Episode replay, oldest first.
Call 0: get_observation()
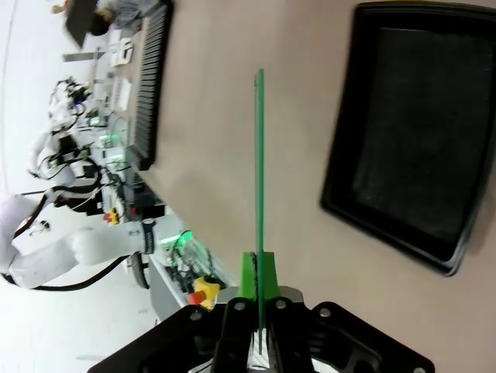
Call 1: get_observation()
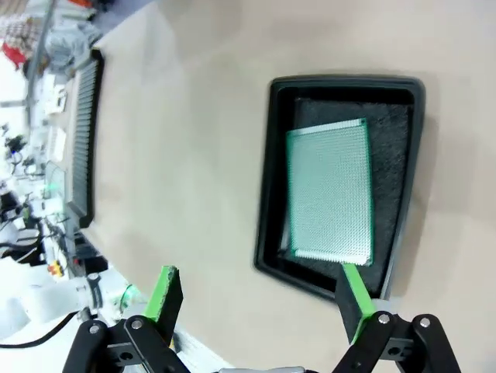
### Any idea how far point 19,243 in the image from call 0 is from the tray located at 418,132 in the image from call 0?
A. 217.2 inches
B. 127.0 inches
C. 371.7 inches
A

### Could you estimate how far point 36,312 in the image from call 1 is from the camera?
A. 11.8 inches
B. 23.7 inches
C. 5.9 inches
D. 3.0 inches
B

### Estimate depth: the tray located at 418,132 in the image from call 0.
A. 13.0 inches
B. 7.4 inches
B

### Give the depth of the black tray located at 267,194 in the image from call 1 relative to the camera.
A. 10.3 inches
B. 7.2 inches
A

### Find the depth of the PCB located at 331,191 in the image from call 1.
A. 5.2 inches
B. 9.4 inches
B

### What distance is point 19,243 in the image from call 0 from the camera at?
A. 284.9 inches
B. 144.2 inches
B

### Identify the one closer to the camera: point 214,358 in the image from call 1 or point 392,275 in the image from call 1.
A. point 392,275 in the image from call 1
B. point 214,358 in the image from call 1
A

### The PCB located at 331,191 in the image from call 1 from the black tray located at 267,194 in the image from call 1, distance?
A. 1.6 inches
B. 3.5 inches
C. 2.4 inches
C

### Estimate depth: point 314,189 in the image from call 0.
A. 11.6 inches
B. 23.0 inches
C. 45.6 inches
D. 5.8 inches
A

